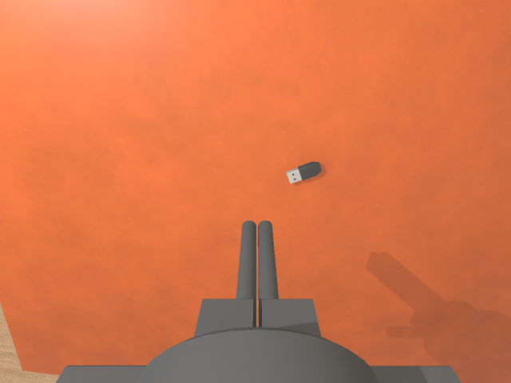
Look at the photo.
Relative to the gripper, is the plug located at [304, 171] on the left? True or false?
false

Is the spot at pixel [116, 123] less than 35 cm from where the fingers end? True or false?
true

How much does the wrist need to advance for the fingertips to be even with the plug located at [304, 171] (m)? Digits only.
0.107

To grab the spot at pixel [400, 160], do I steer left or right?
right

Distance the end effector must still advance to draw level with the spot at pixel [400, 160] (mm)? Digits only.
115

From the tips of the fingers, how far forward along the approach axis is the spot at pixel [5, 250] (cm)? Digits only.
11.3

